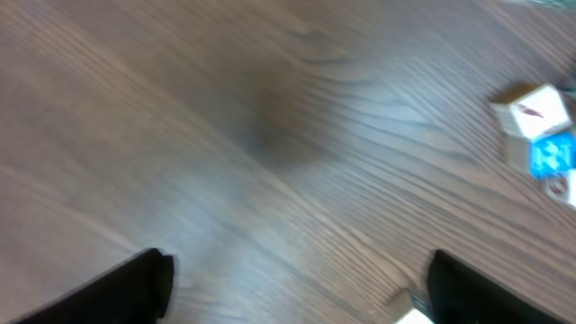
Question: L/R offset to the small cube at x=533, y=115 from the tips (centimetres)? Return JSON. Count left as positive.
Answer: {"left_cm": -18.2}

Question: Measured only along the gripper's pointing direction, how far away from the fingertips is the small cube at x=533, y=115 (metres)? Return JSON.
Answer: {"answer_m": 0.139}

